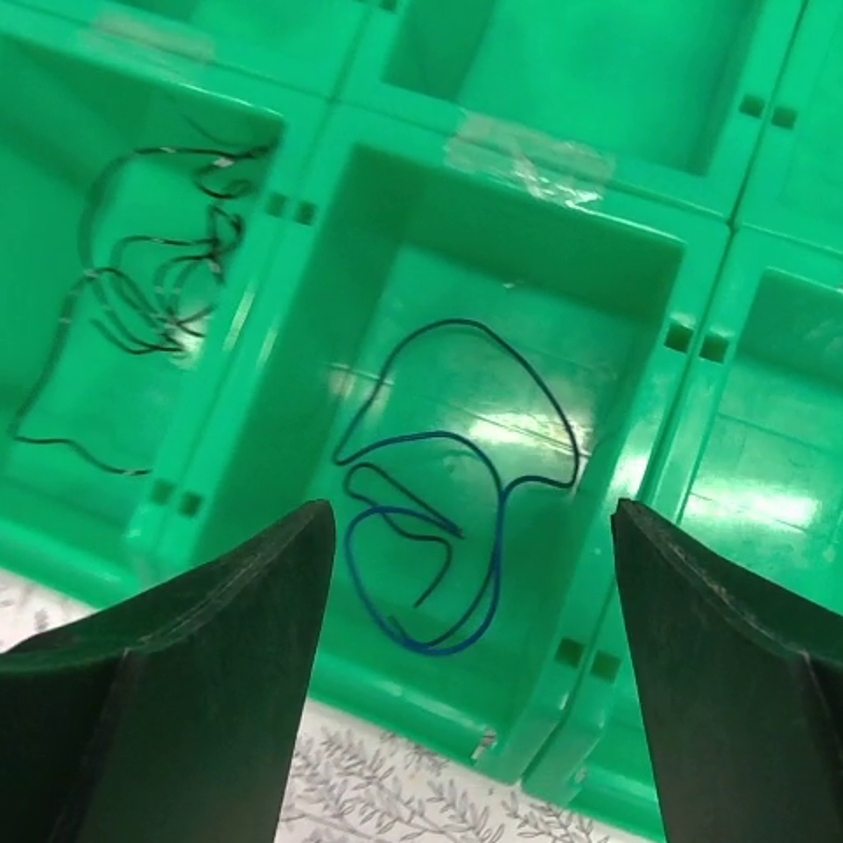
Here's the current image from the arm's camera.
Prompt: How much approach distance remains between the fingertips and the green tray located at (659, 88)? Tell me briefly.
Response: About 20.0 cm.

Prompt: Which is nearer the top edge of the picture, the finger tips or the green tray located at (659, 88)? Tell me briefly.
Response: The green tray located at (659, 88) is nearer the top of the picture than the finger tips.

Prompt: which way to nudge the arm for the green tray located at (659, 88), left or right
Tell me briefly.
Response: Right, I think.

